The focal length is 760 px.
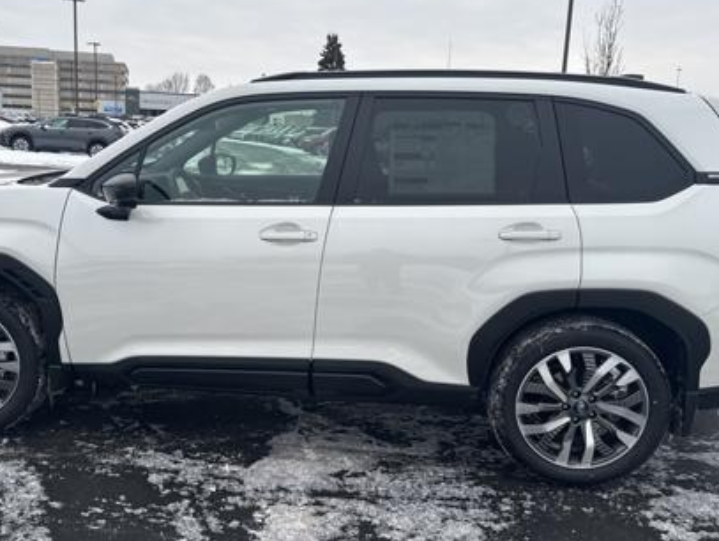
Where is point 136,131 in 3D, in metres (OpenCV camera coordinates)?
(-1.10, -0.69, 3.71)

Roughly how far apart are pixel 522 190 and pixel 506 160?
0.16 metres

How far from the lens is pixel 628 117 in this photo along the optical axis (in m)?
3.63

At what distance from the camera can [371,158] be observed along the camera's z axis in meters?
3.62

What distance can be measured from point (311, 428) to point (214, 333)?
0.93 meters

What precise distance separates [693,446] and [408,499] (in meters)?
1.79

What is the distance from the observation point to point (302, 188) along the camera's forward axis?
3650mm

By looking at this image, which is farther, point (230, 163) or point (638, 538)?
point (230, 163)

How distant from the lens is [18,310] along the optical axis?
372 cm

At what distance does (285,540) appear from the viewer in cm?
305

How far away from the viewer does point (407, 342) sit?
358 cm

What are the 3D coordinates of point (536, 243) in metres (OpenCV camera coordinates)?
(0.79, -0.12, 3.50)

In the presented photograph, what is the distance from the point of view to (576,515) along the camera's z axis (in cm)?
343

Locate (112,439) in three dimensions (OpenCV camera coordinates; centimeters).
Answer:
(-131, 89, 392)

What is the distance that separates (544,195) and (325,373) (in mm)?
1305

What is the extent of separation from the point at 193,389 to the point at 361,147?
1449 mm

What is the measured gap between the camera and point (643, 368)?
11.6ft

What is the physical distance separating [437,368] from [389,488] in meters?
0.60

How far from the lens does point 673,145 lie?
3.59m
